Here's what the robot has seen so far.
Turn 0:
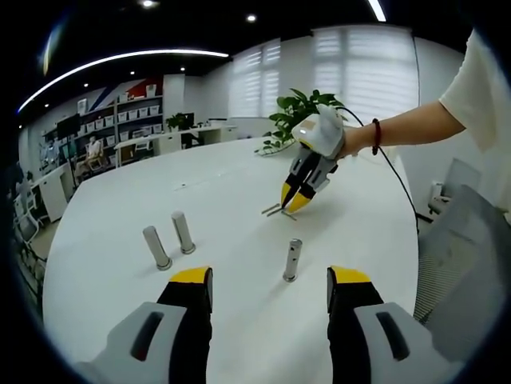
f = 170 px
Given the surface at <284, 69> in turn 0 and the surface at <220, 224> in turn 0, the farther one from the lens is the surface at <284, 69> in turn 0.
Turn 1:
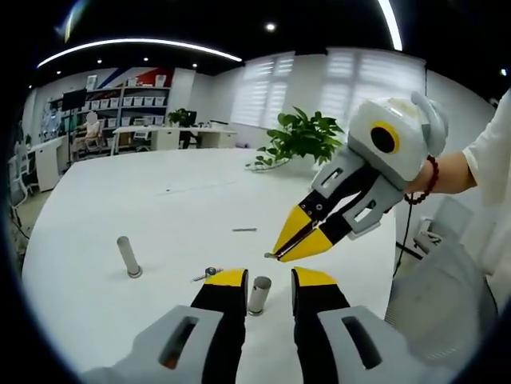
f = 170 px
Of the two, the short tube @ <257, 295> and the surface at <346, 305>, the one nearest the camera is the surface at <346, 305>.
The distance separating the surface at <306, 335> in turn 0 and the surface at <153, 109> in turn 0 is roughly 5.45 m.
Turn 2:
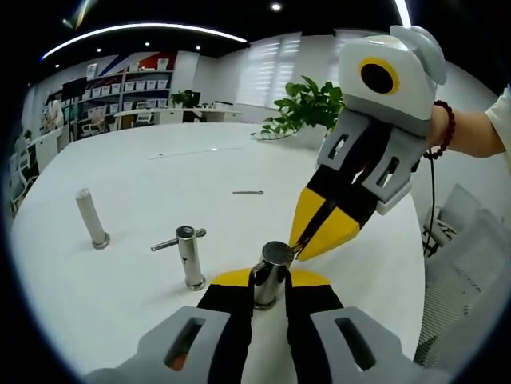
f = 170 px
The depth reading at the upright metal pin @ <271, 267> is 0.09 m.
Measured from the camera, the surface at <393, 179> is 0.09 m away.
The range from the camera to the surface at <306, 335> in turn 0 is 0.13 m.
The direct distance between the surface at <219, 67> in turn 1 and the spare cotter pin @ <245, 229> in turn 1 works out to 5.69 m.
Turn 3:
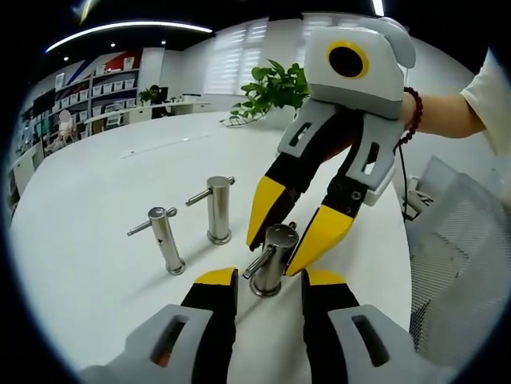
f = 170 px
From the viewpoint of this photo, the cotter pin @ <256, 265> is 0.09 m away.
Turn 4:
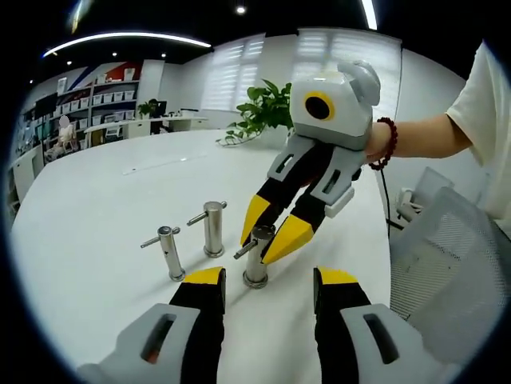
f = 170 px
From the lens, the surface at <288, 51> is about 2.08 m away.
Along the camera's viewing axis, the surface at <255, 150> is 0.72 m out.
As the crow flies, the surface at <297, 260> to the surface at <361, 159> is 0.14 m.
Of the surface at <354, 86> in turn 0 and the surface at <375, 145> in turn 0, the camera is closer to the surface at <375, 145> in turn 0.
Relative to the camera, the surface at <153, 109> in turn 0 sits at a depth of 3.59 m.
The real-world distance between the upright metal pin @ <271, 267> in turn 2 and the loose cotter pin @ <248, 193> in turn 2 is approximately 0.20 m.
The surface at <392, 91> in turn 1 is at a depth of 1.51 m.
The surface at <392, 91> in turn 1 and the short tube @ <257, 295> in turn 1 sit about 2.68 m from each other.
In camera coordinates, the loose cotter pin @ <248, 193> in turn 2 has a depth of 0.28 m.
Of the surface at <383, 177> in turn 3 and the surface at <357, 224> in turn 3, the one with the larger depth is the surface at <357, 224> in turn 3.
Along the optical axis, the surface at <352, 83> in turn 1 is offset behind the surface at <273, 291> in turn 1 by 1.68 m.
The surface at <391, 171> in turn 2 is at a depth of 0.10 m.
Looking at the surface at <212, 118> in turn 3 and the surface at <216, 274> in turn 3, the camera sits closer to the surface at <216, 274> in turn 3.
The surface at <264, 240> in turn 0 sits 0.27 m from the camera.
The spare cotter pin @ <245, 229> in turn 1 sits 0.36 m from the camera.
